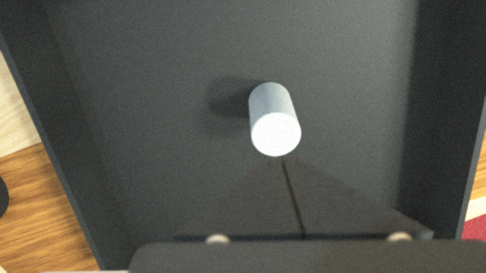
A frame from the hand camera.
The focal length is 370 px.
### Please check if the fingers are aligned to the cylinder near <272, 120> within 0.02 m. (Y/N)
N

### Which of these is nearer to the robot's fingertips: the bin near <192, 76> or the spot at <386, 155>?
The bin near <192, 76>

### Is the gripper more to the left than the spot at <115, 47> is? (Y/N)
N

